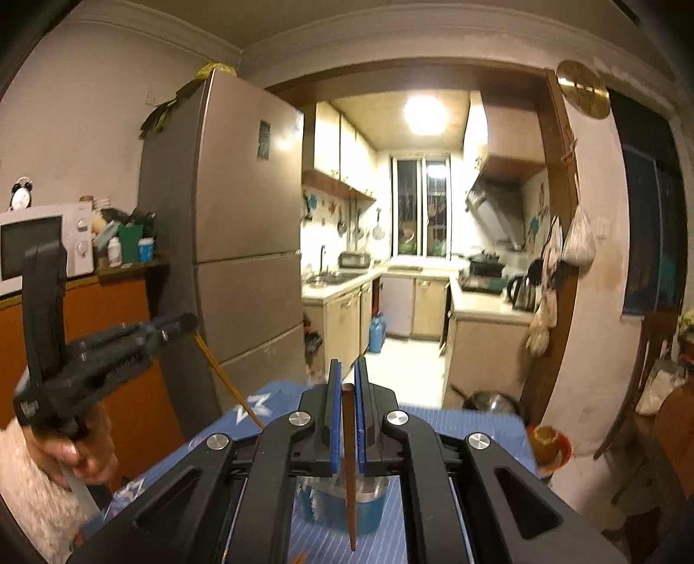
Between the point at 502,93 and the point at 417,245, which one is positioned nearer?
the point at 502,93

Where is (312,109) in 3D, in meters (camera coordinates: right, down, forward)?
(-0.246, -1.391, 1.636)

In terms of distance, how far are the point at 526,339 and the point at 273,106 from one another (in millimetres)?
1749

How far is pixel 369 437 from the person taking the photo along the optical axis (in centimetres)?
7.5

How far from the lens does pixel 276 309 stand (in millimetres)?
1121

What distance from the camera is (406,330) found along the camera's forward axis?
120.57 inches

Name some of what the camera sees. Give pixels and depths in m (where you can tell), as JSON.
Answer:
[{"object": "orange cabinet", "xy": [145, 412], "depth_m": 0.750}, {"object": "microwave", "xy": [29, 230]}]

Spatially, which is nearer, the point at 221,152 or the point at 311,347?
the point at 221,152

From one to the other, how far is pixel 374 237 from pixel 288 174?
2.414 m

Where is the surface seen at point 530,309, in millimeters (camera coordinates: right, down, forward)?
(1115, 84, 1333)

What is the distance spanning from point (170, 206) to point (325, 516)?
103.1 centimetres

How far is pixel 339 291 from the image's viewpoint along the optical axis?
192.7 centimetres

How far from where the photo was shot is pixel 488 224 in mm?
2247

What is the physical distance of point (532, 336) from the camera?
1132mm

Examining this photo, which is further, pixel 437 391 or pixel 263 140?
pixel 437 391

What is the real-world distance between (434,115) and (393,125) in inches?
19.30

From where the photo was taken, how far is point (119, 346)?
123mm

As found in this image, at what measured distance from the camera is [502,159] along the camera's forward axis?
1.193 m
